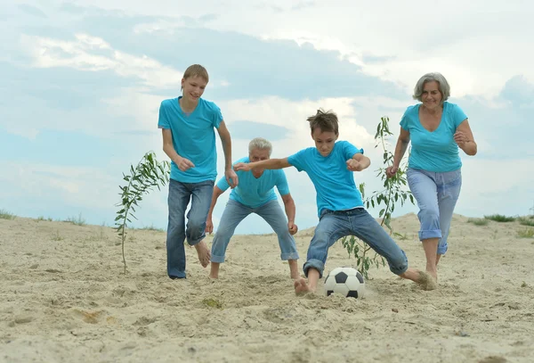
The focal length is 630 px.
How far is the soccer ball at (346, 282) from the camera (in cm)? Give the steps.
Opposite edges: (323, 283), (365, 283)
Real span ≈ 36.6 cm
Span in pixels = 365 - 323 = 42 px
Distance = focal length · real span / span in pixels = 630 · 36.6 / 42 = 549.0 cm
